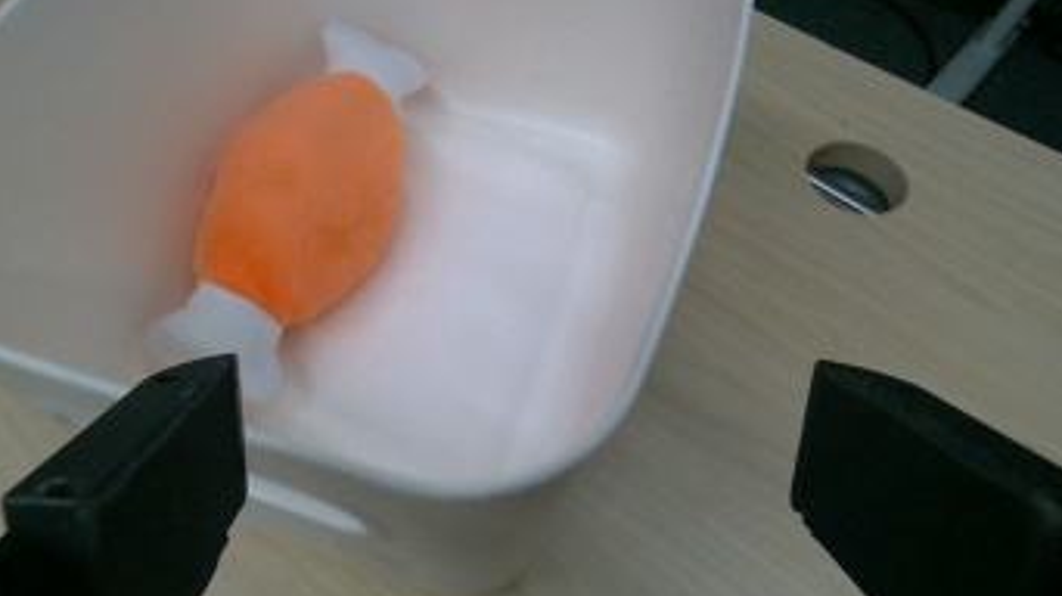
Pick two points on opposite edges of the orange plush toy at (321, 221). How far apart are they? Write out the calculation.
Physical size ≈ 7.3 cm
Opposite edges: (217, 178), (384, 247)
Apparent size = √((384 − 217)² + (247 − 178)²) = 181 px
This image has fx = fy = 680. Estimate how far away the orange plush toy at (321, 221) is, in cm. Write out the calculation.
Distance = focal length × physical size ÷ apparent size = 680 × 7.3 ÷ 181 = 27.4 cm
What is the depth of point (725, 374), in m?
0.29
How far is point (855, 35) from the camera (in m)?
1.58
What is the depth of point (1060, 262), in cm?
31.4
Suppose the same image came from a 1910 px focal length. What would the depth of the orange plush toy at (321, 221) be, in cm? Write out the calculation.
Distance = focal length × physical size ÷ apparent size = 1910 × 7.3 ÷ 181 = 77.0 cm
